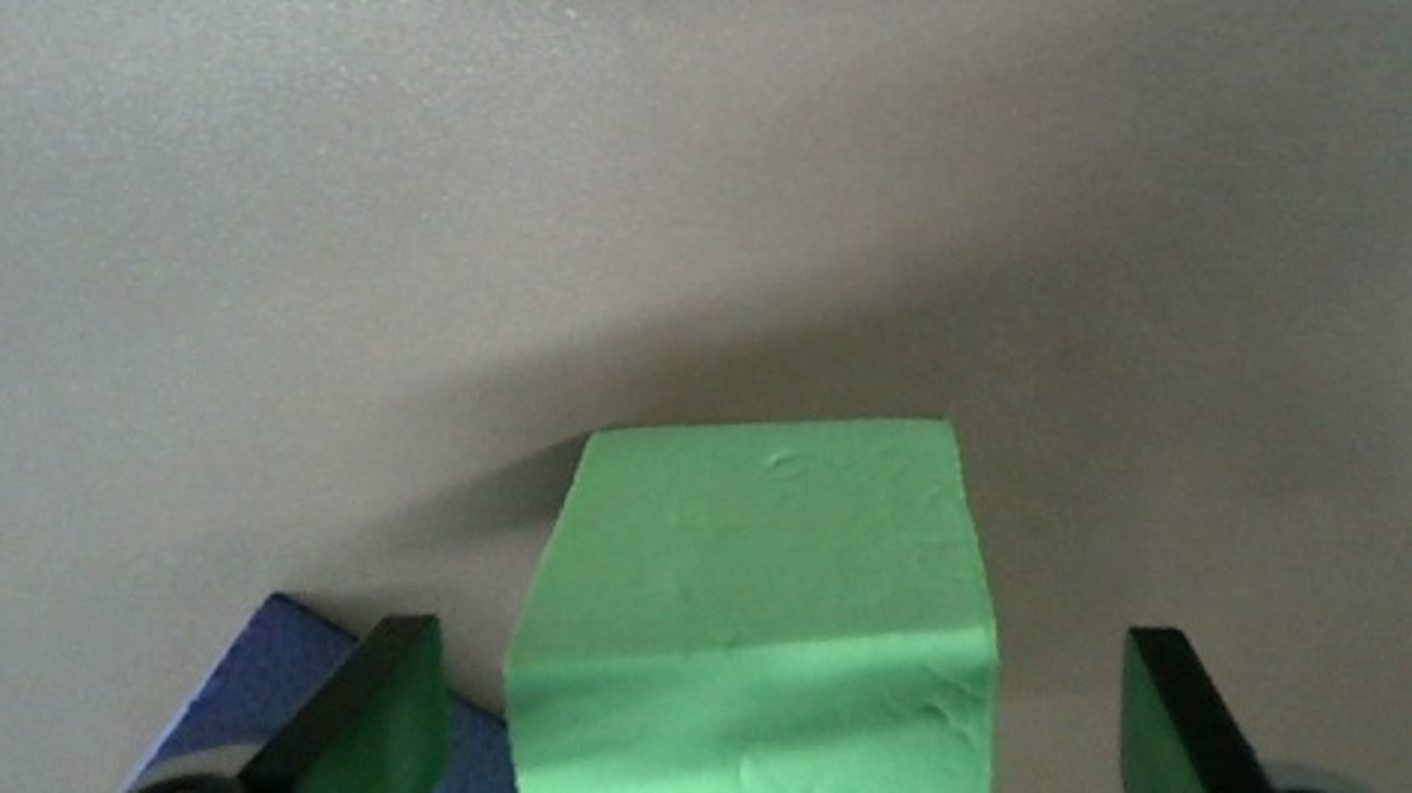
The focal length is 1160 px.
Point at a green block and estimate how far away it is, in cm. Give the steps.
Position in the image: (750, 675)
Edge pixels: (506, 686), (994, 686)
Apparent size = 994 - 506 = 488 px
True size ≈ 5.8 cm
Distance from the camera = focal length × true size / apparent size = 1160 × 5.8 / 488 = 13.8 cm
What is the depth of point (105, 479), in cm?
18.9
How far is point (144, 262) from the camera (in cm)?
17.9
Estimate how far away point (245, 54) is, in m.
0.17
